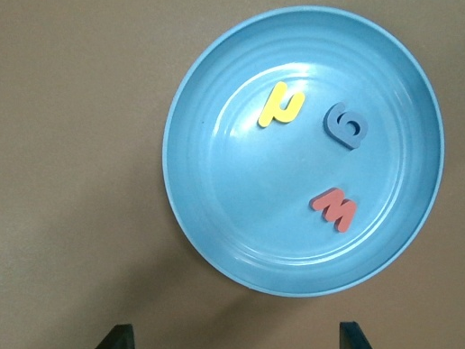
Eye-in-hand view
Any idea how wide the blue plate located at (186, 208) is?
19.6 centimeters.
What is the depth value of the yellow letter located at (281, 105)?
24.6 centimeters.
